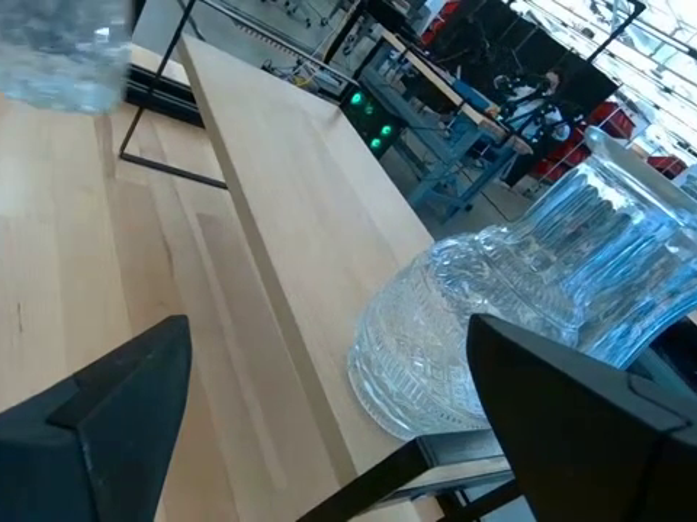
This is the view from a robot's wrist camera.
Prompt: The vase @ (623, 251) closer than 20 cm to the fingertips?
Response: Yes

